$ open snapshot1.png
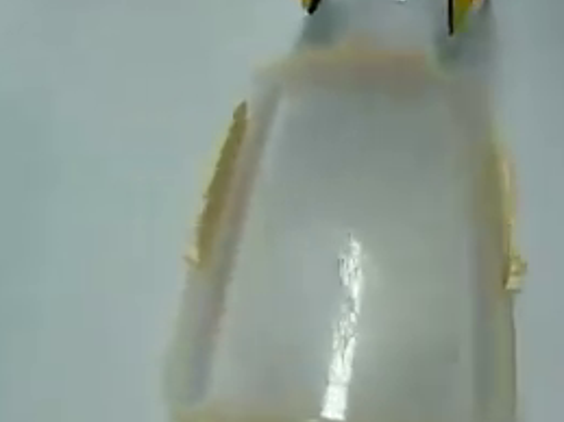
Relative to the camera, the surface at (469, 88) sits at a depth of 21.2 cm.
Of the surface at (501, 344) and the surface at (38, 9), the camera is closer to the surface at (501, 344).
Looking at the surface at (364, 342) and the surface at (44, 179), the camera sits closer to the surface at (364, 342).
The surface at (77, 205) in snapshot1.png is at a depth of 19.6 cm.
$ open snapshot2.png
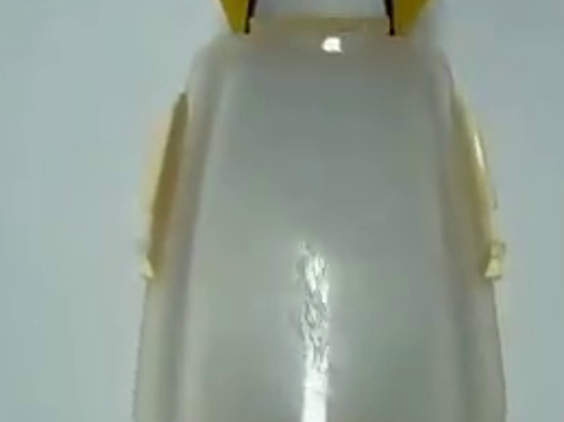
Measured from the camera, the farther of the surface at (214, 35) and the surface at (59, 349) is the surface at (214, 35).
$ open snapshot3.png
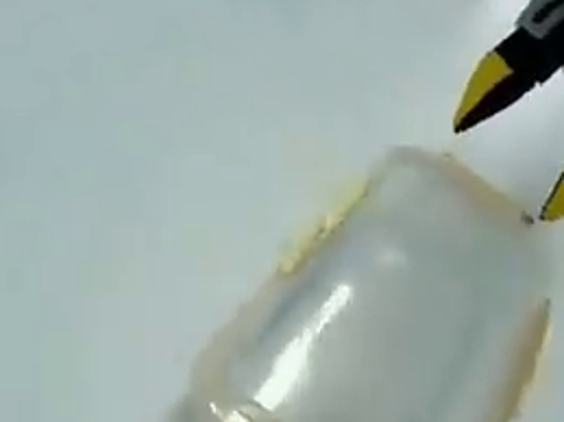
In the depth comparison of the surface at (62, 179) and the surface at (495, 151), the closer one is the surface at (62, 179).
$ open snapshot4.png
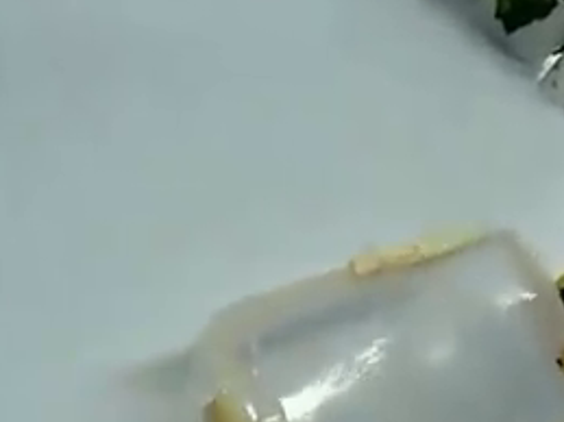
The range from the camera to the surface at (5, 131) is 20.7 cm.
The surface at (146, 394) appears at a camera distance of 17.0 cm.
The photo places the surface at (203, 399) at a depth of 17.8 cm.
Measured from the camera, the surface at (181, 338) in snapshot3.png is 21.7 cm away.
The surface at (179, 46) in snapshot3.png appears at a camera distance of 35.5 cm.
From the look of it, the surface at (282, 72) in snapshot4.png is 32.4 cm from the camera.
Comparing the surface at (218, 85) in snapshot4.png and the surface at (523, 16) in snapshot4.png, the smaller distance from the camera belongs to the surface at (218, 85) in snapshot4.png.
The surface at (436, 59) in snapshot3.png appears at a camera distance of 45.5 cm.
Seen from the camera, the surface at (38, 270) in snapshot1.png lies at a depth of 17.9 cm.
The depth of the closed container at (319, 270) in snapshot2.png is 14.4 cm.
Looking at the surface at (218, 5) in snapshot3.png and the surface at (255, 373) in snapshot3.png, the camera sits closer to the surface at (255, 373) in snapshot3.png.
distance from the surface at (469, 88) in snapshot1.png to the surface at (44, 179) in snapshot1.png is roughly 21.5 cm
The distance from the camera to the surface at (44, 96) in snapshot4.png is 22.8 cm.
